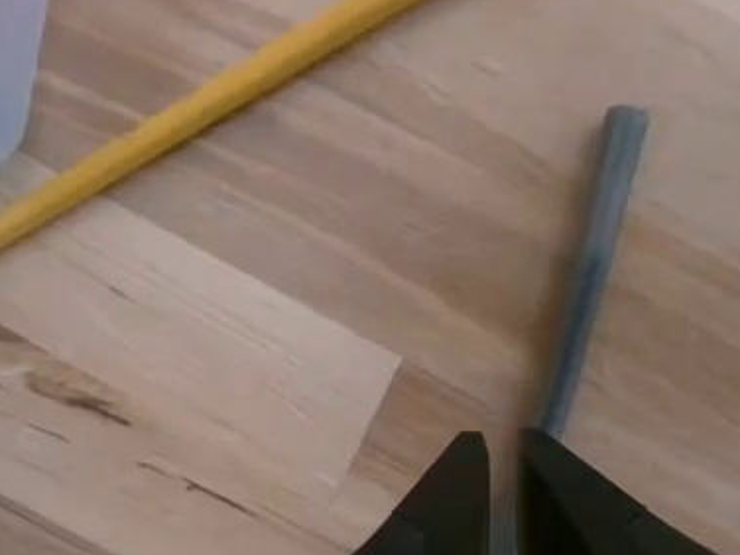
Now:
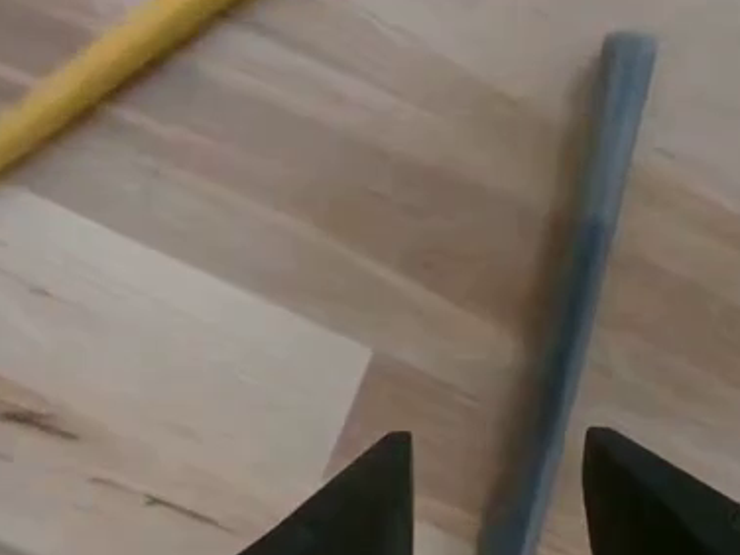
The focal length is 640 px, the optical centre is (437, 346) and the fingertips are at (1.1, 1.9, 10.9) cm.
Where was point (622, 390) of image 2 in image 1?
[612, 405]
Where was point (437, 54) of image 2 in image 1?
[471, 114]
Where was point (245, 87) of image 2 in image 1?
[312, 131]
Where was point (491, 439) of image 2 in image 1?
[497, 444]
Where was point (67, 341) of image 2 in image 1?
[135, 337]
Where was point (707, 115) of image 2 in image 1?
[689, 175]
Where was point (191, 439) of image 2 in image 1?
[231, 431]
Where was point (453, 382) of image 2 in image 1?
[468, 390]
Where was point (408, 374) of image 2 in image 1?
[429, 382]
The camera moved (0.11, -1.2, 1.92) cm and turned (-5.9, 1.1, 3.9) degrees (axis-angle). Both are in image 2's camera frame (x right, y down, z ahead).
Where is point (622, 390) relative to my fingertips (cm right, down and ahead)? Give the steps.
In image 1: (612, 405)
Lens distortion: small
With the camera's turn undone = (612, 405) rotated by (5.9, -1.1, -3.9) degrees = (600, 327)
Disparity in y = 327 - 390 = -63 px
Pixels from centre = 327 - 346 = -19 px
Depth = (focal length * move down - pixels from centre * move ahead) / disparity = (640 * (-1.2) - (-19) * 1.92) / (-63) = (-768 - (-36.48)) / (-63) = -731.52 / (-63) = 11.6 cm
Right of the camera = (x - centre x) * depth / focal length = (622 - 437) * 11.6 / 640 = 3.4 cm
Down from the camera = (y - centre y) * depth / focal length = (390 - 346) * 11.6 / 640 = 0.8 cm
Offset = (right, down, depth) - fingertips = (3.4, 0.8, 11.6) - (1.1, 1.9, 10.9) = (2.3, -1.1, 0.7) cm
Is that point where the fingertips would close? maybe
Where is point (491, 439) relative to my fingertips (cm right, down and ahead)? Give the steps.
In image 1: (497, 444)
Lens distortion: small
With the camera's turn undone = (497, 444) rotated by (5.9, -1.1, -3.9) degrees = (488, 373)
Disparity in y = 373 - 439 = -66 px
Pixels from centre = 373 - 346 = 27 px
Depth = (focal length * move down - pixels from centre * move ahead) / disparity = (640 * (-1.2) - 27 * 1.92) / (-66) = (-768 - 51.84) / (-66) = -819.84 / (-66) = 12.4 cm
Right of the camera = (x - centre x) * depth / focal length = (491 - 437) * 12.4 / 640 = 1.0 cm
Down from the camera = (y - centre y) * depth / focal length = (439 - 346) * 12.4 / 640 = 1.8 cm
Offset = (right, down, depth) - fingertips = (1.0, 1.8, 12.4) - (1.1, 1.9, 10.9) = (-0.1, -0.1, 1.5) cm
Is that point where the fingertips would close? maybe
